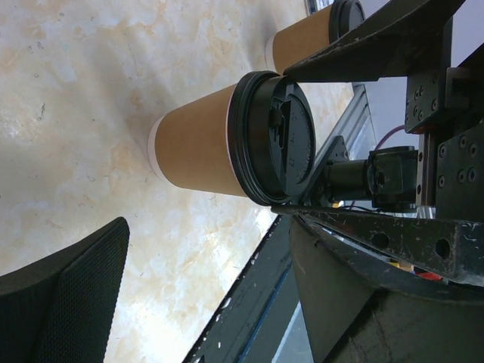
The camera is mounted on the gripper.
I need to move sideways to line up with the black lid located at (271, 128), and the move is 4cm right.
Moving straight along its axis, the tool tip reaches the level of the black lid located at (271, 128) after 6cm.
The along-axis distance from the fingertips to the black-lidded brown cup located at (231, 144) works out to 6cm.
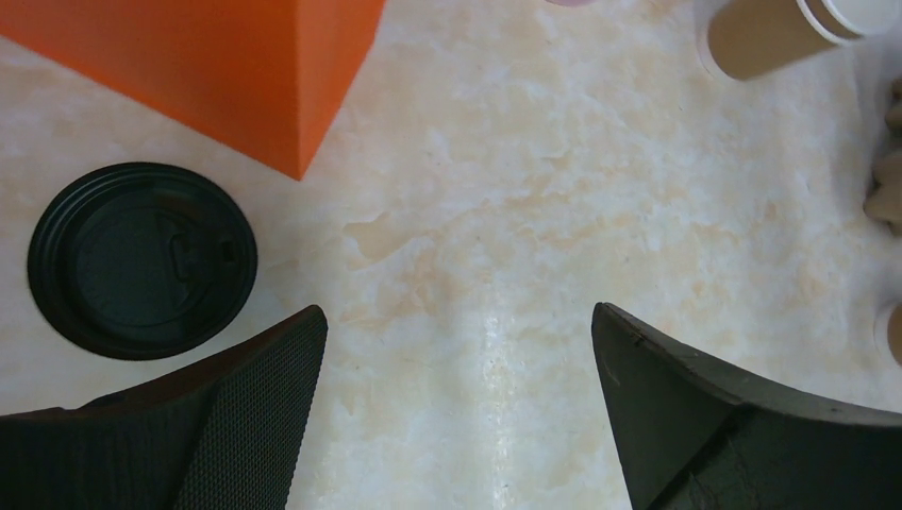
I need to move sideways to line up with the black lid, and the move is 15cm left.
Moving straight along its axis, the tool tip reaches the level of the black lid after 6cm.
The along-axis distance from the fingertips to the orange bag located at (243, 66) works out to 7cm.
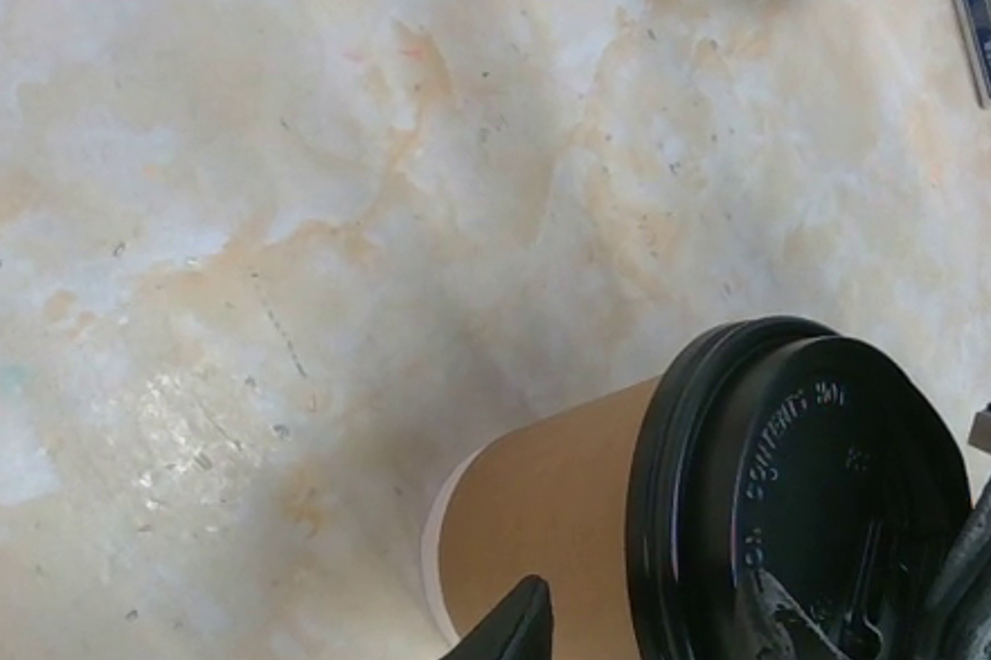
I need to move sideways to line up with the black lid, and the move is 3cm right.
Moving straight along its axis, the tool tip reaches the level of the black lid after 2cm.
